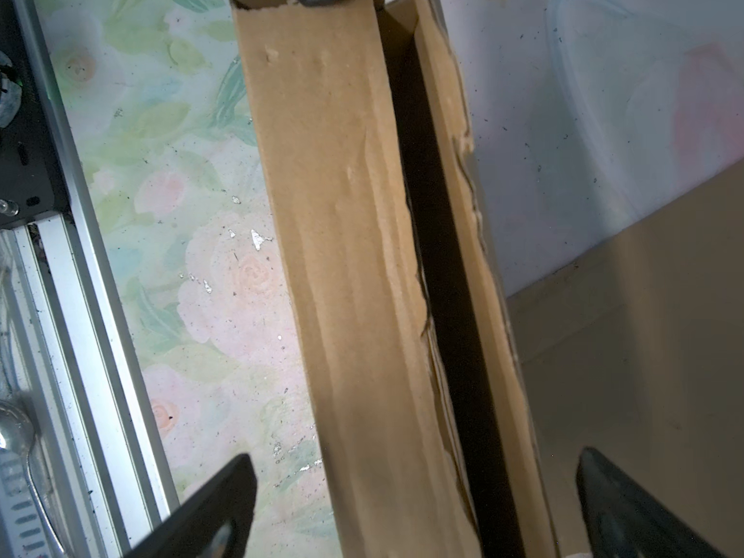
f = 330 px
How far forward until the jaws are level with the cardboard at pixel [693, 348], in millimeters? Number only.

160

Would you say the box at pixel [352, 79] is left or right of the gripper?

left

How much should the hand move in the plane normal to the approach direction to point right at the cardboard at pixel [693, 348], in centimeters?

24.3 right / 8.4 down

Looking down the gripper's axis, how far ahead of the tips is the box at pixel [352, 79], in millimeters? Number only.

62

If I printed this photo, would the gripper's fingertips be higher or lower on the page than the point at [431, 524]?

higher

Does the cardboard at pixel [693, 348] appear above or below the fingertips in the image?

above

